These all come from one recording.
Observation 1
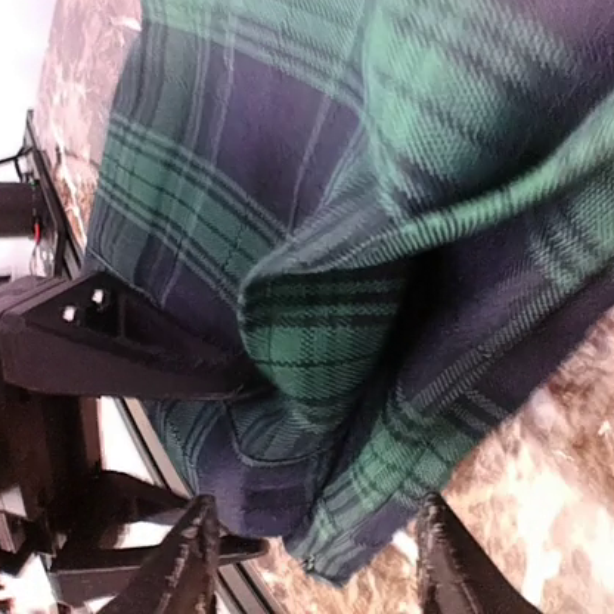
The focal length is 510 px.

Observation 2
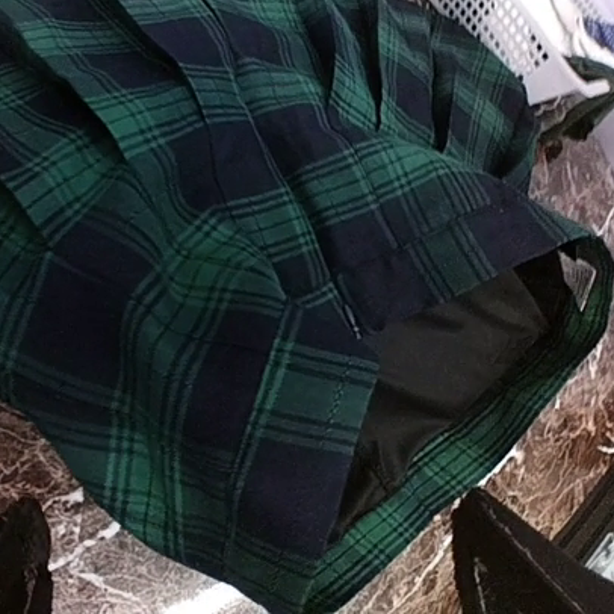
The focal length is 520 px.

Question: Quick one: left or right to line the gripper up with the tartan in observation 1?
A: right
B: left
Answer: A

